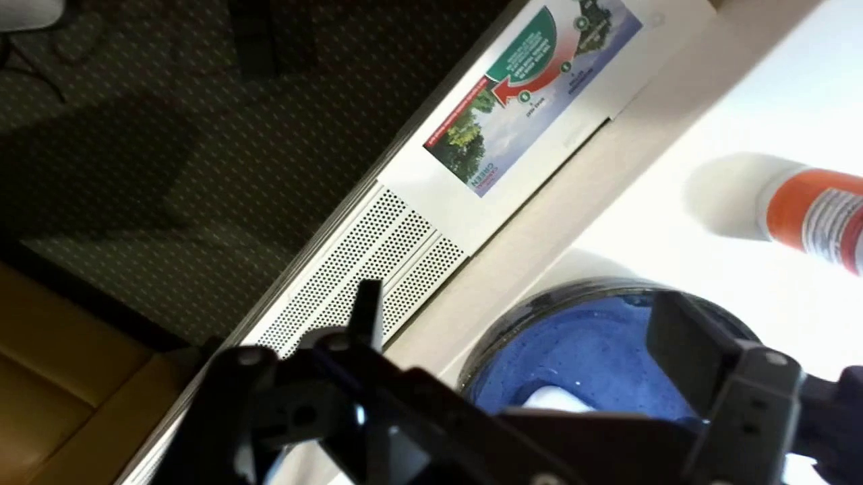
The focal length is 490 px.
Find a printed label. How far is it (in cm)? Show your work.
Pixel: (580, 31)
Edge pixels: (502, 54), (562, 111)
Size in pixels = √((562 - 502)² + (111 - 54)²) = 83 px
Actual size ≈ 7.5 cm
Distance = focal length · actual size / size in pixels = 490 · 7.5 / 83 = 44.3 cm
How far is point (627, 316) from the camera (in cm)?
31.2
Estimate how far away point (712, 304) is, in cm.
29.7
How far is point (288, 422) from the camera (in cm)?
11.2
